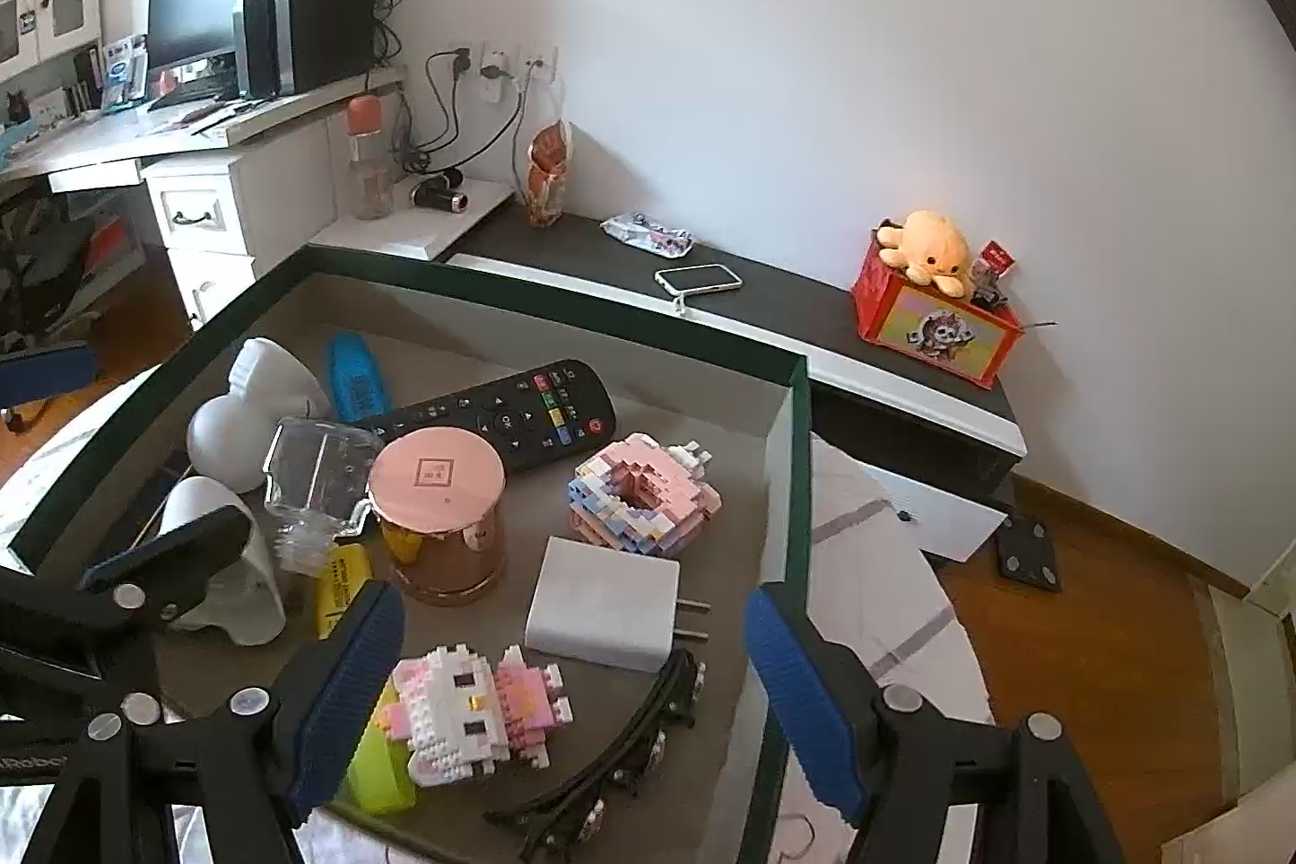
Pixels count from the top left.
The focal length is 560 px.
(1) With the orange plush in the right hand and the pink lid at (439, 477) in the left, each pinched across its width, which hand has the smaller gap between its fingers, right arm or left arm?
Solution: left arm
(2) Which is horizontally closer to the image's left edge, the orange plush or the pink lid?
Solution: the pink lid
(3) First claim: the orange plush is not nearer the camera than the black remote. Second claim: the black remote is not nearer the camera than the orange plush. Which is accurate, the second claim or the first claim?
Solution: the first claim
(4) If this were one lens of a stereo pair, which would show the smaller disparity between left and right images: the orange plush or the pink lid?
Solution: the orange plush
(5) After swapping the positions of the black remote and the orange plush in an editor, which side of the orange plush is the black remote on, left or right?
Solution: right
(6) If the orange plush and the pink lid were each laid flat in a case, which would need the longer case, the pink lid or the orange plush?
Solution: the orange plush
